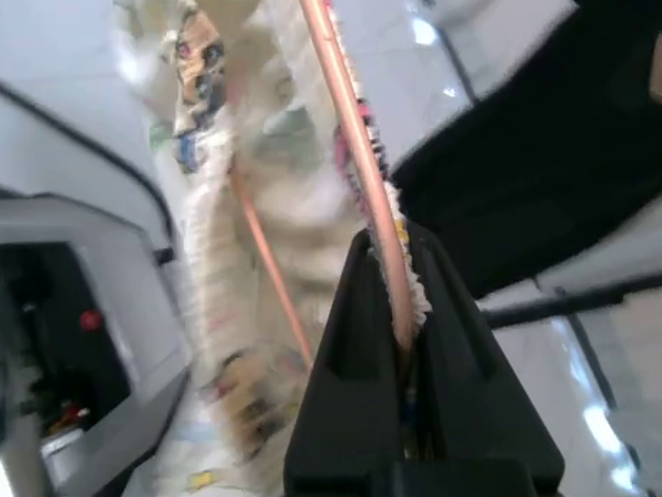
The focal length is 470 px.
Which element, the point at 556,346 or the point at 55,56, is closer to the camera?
the point at 55,56

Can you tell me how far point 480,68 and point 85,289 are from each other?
4.434 ft

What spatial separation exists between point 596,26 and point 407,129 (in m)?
1.00

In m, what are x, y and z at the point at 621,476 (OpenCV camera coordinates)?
(0.903, 0.709, 1.381)

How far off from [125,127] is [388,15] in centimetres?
95.5

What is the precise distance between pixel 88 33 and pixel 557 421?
165.2 centimetres

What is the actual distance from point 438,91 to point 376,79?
0.770 feet

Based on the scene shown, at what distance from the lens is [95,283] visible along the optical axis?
0.77 m

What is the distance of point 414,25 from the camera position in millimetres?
1592

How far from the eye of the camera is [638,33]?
1.420 ft

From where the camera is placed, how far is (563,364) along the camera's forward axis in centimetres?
143.0

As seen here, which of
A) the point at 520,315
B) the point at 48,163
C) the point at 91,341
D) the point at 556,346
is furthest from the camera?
the point at 556,346

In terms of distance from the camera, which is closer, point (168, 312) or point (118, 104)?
point (168, 312)

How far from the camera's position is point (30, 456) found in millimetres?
297

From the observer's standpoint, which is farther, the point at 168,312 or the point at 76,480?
the point at 168,312

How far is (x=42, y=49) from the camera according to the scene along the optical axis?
3.546 feet

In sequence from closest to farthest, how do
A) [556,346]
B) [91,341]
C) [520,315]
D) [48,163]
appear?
[520,315] < [91,341] < [48,163] < [556,346]

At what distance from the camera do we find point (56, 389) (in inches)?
30.34

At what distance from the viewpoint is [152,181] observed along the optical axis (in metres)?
1.10

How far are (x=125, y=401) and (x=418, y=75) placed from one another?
50.91 inches

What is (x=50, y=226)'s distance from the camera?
0.77 meters

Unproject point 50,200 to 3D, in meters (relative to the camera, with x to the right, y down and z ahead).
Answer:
(-0.464, -0.080, 0.788)

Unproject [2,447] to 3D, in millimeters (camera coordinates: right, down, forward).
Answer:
(-194, 118, 280)
